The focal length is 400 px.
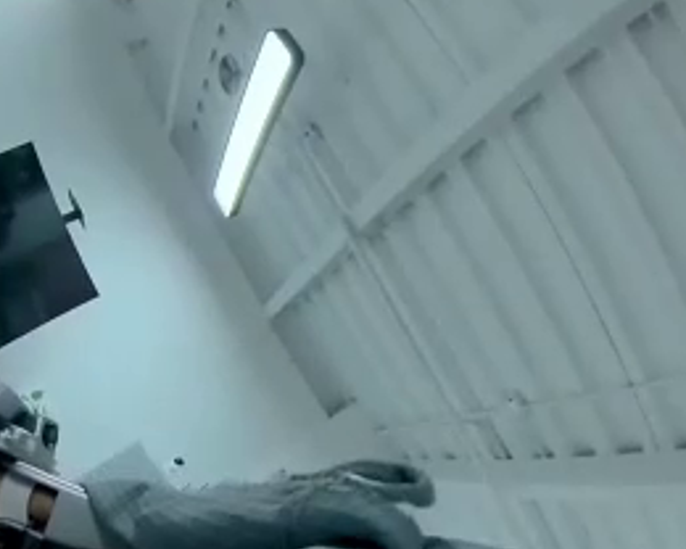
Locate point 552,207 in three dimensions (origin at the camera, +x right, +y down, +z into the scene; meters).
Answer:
(0.718, -0.252, 1.266)

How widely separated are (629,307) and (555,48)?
33.89 inches

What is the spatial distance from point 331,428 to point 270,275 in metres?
1.248

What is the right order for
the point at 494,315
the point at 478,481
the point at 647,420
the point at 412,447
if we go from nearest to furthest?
the point at 647,420 → the point at 494,315 → the point at 478,481 → the point at 412,447

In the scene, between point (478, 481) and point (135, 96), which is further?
point (135, 96)

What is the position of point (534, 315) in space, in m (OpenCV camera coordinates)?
(0.764, 0.151, 1.465)

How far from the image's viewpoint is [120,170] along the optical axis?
281.0 cm

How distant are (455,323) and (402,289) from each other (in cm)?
34.8

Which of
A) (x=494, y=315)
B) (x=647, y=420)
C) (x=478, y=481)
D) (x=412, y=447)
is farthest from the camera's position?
(x=412, y=447)

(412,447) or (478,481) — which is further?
(412,447)

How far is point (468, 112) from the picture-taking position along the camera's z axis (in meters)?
1.242

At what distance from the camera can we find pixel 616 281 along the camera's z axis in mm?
1153

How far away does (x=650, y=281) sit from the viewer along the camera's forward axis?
3.470ft

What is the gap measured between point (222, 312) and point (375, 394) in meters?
1.258

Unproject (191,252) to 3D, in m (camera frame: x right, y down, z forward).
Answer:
(-1.124, -0.181, 2.929)

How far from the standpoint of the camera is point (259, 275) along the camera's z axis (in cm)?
308.6

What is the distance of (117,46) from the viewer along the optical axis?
122.69 inches

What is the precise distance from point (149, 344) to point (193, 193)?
4.000 ft

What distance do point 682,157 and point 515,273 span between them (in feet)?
2.413

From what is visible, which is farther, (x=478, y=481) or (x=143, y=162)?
(x=143, y=162)

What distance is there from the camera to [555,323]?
4.582 ft

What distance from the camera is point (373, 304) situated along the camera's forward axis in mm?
2283

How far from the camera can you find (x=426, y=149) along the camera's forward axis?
142.7 cm
